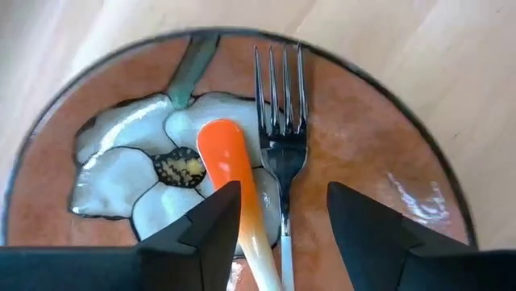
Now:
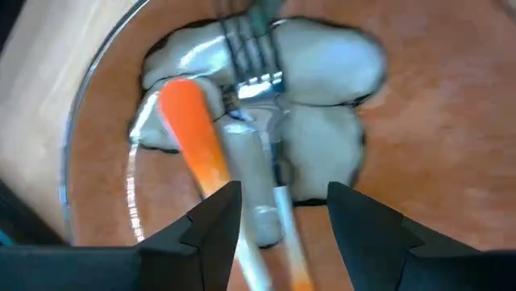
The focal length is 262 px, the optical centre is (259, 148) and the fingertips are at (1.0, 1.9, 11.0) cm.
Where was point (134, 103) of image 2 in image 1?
[72, 178]
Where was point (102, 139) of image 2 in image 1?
[43, 215]
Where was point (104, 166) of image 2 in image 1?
[45, 239]
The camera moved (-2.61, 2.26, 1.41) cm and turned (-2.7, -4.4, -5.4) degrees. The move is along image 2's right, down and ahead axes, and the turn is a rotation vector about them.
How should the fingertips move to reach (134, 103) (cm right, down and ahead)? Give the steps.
In image 1: (72, 178)
Lens distortion: small
Without the rotation = (72, 178) rotated by (2.7, 4.4, 5.4) degrees = (100, 149)
Disparity in y = 149 − 103 = 46 px
Pixels from centre = 149 − 148 = 1 px
Depth = (focal length × move down − pixels from centre × move ahead) ÷ disparity = (262 × 2.26 − 1 × 1.41) ÷ 46 = (592.12 − 1.41) ÷ 46 = 590.71 ÷ 46 = 12.8 cm
Right of the camera = (x − centre x) × depth ÷ focal length = (134 − 259) × 12.8 ÷ 262 = -6.1 cm
Down from the camera = (y − centre y) × depth ÷ focal length = (103 − 148) × 12.8 ÷ 262 = -2.2 cm
Offset = (right, down, depth) − fingertips = (-6.1, -2.2, 12.8) − (1.0, 1.9, 11.0) = (-7.1, -4.1, 1.8) cm
Would the fingertips close on that exact spot? no
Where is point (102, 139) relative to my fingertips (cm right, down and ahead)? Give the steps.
In image 1: (43, 215)
Lens distortion: small
Without the rotation = (43, 215) rotated by (2.7, 4.4, 5.4) degrees = (72, 180)
Disparity in y = 180 − 139 = 41 px
Pixels from centre = 180 − 148 = 32 px
Depth = (focal length × move down − pixels from centre × move ahead) ÷ disparity = (262 × 2.26 − 32 × 1.41) ÷ 41 = (592.12 − 45.12) ÷ 41 = 547 ÷ 41 = 13.3 cm
Right of the camera = (x − centre x) × depth ÷ focal length = (102 − 259) × 13.3 ÷ 262 = -8.0 cm
Down from the camera = (y − centre y) × depth ÷ focal length = (139 − 148) × 13.3 ÷ 262 = -0.5 cm
Offset = (right, down, depth) − fingertips = (-8.0, -0.5, 13.3) − (1.0, 1.9, 11.0) = (-9.0, -2.4, 2.3) cm
Would the fingertips close on that exact spot? no
